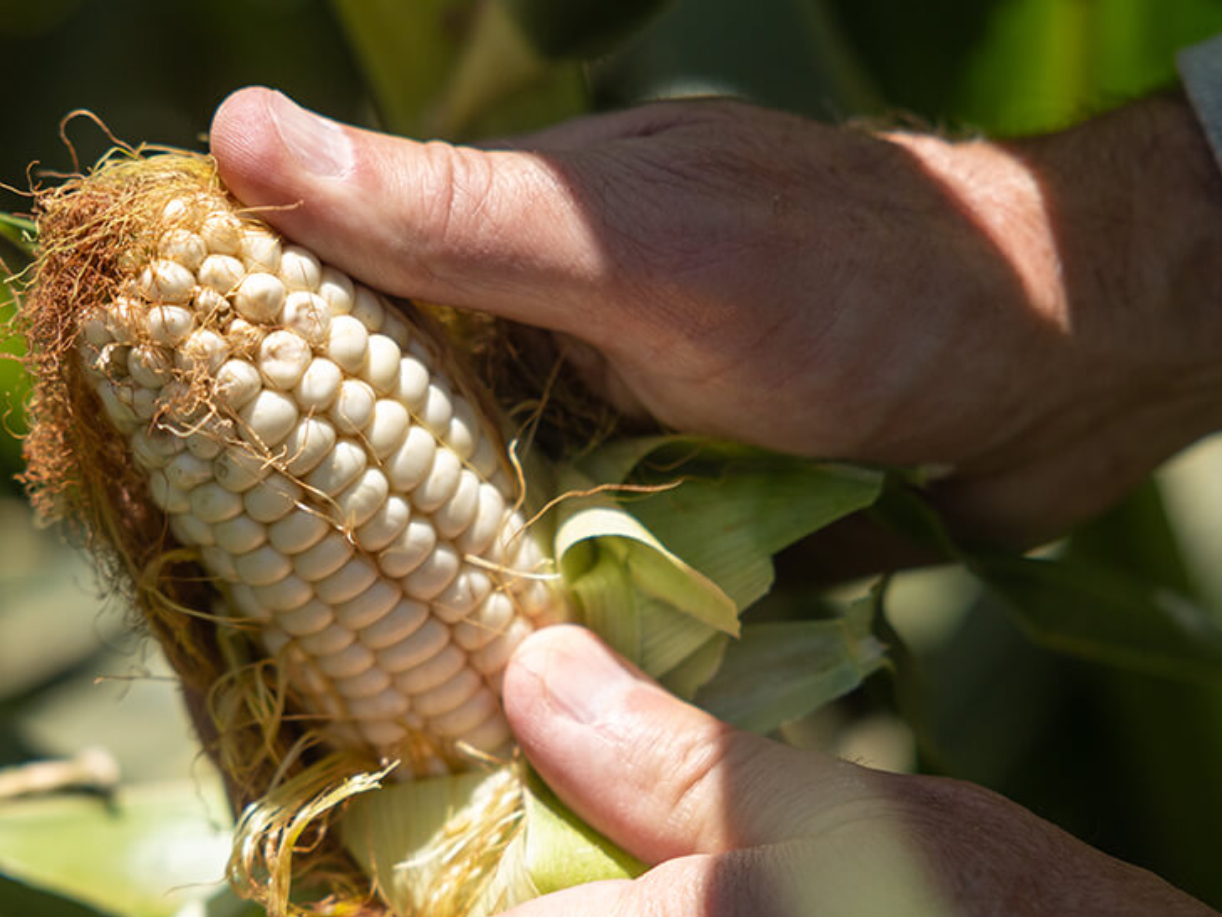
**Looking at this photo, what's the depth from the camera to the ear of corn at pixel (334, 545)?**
31.2 cm.

